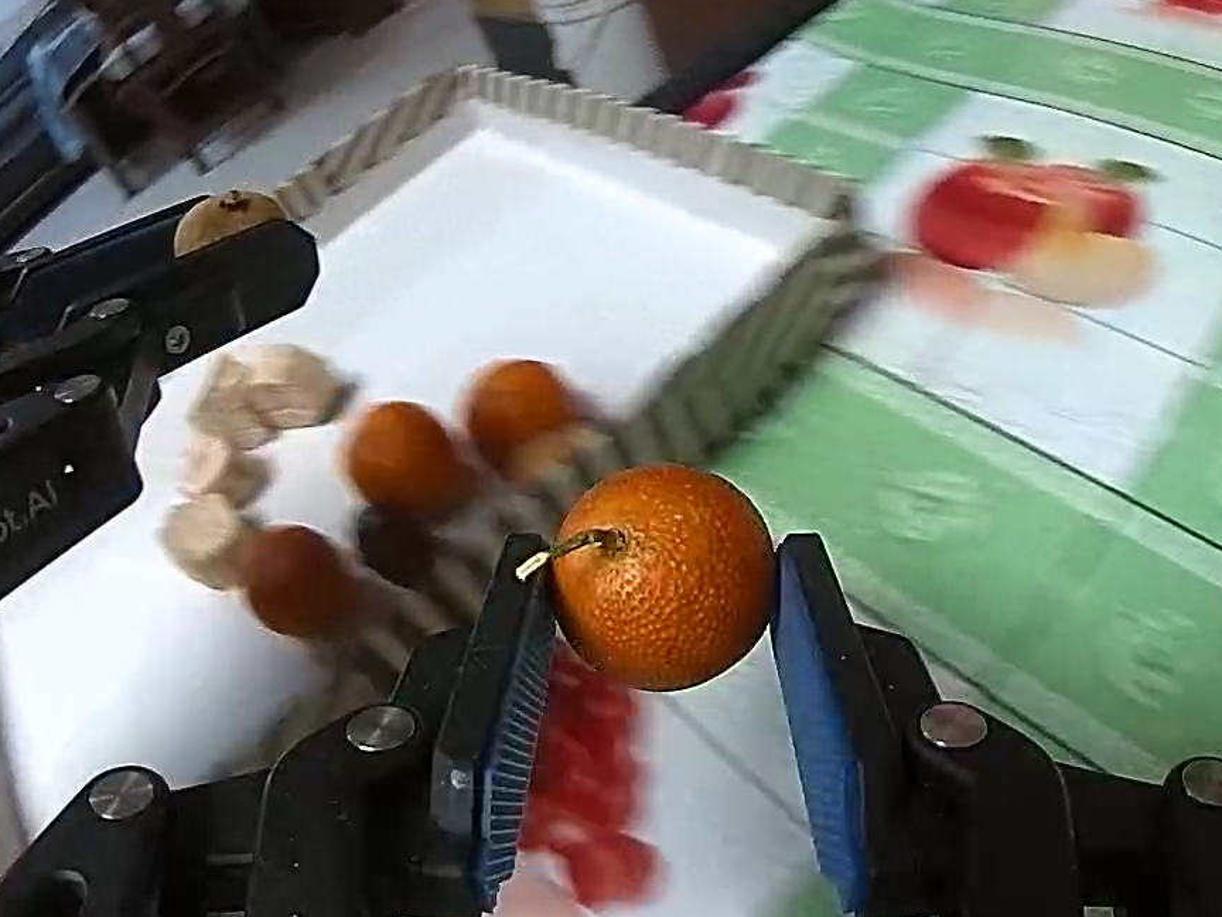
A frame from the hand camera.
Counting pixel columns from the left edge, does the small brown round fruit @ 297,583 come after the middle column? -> No
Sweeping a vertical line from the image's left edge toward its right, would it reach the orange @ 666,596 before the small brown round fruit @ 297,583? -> No
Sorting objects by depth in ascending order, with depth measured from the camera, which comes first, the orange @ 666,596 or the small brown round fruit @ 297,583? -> The orange
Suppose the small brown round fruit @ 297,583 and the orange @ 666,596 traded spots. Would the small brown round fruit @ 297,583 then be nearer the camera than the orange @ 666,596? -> Yes
